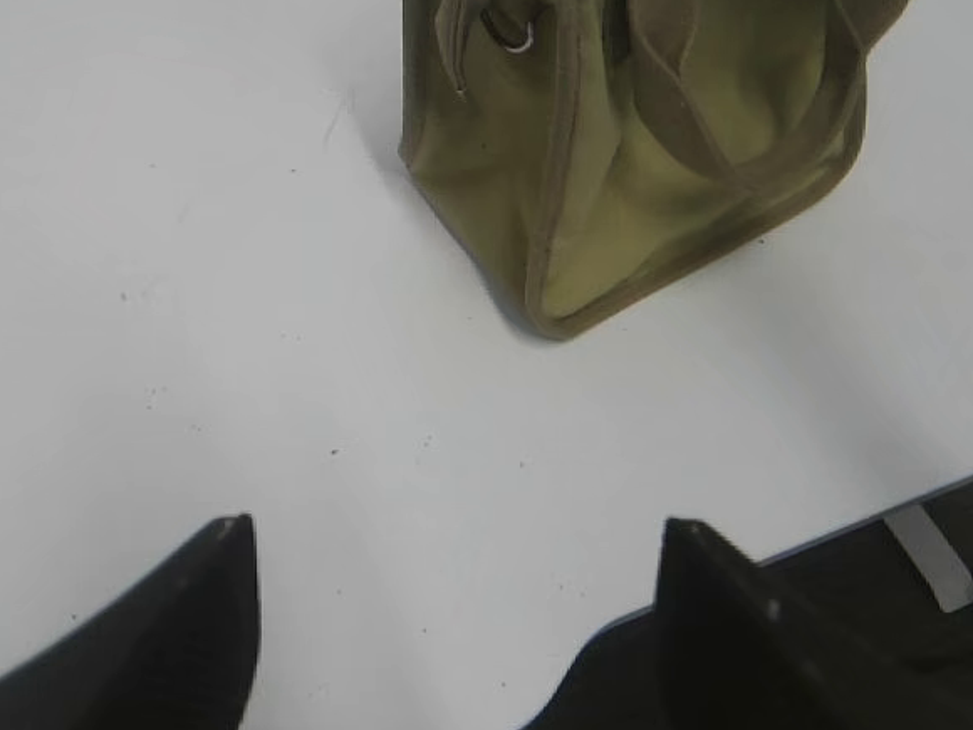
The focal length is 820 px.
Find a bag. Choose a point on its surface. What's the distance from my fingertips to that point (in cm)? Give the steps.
Where the fingertips would meet: at (455, 573), depth: about 12.0 cm
Bag: at (676, 165), depth: about 37.7 cm
Ahead = object depth - fingertip depth = 37.7 - 12.0 = 25.7 cm
Right of the fingertips: about 10.6 cm
Down from the fingertips: about -11.8 cm
Distance = sqrt(ahead^2 + right^2 + down^2) = sqrt(25.7^2 + 10.6^2 + (-11.8)^2) = 30.2 cm
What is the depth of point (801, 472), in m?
0.374
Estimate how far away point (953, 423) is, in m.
0.389
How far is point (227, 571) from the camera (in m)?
0.104
